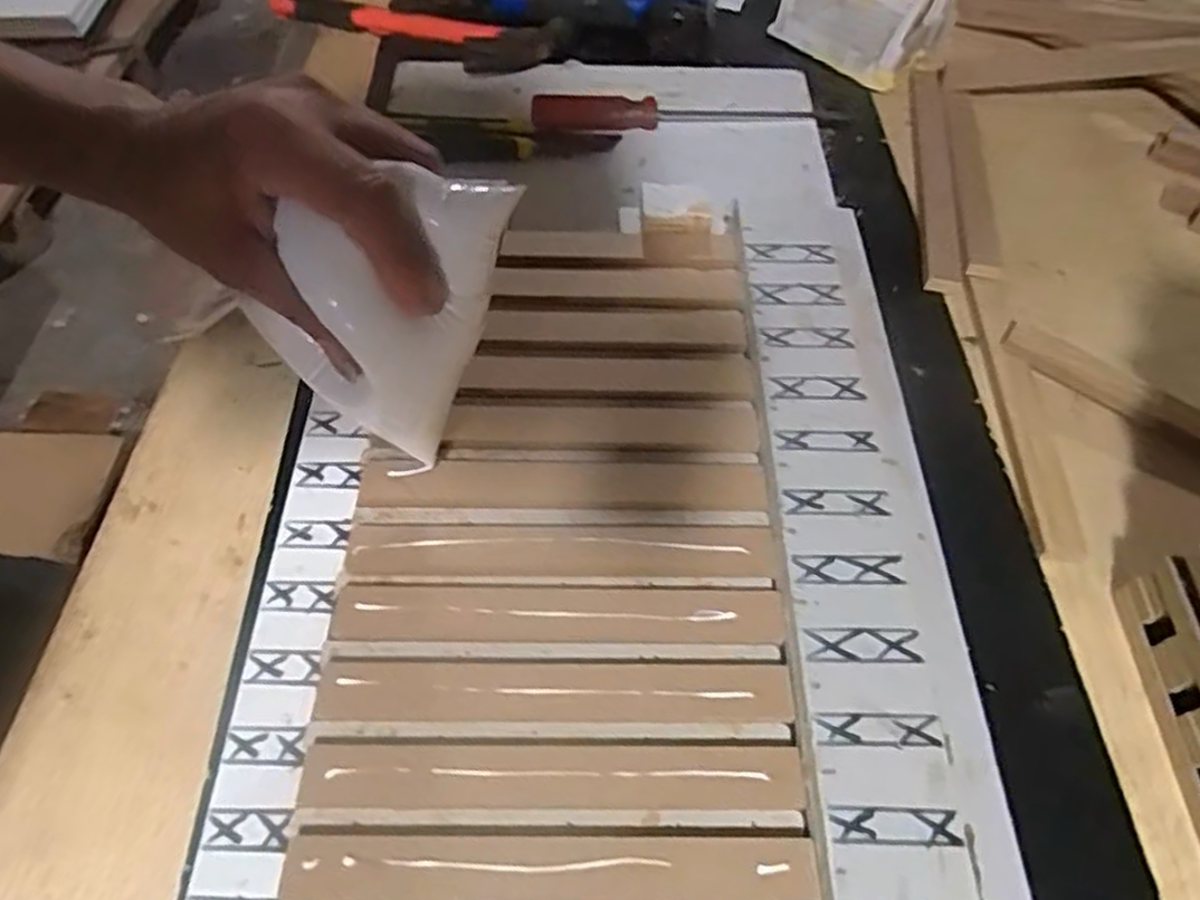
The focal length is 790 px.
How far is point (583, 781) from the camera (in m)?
0.288
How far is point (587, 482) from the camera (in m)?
0.354
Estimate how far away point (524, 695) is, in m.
0.306
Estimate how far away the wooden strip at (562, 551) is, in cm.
34.0
